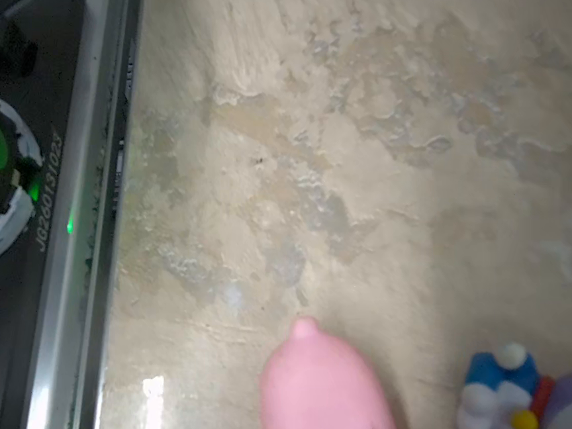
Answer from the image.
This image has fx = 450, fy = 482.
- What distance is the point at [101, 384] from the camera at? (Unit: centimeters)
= 12.7
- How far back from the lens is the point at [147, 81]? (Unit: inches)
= 7.0
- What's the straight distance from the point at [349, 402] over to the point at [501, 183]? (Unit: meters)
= 0.085
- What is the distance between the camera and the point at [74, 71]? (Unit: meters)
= 0.181
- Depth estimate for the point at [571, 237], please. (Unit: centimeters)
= 14.2
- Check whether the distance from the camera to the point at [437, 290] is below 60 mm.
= No
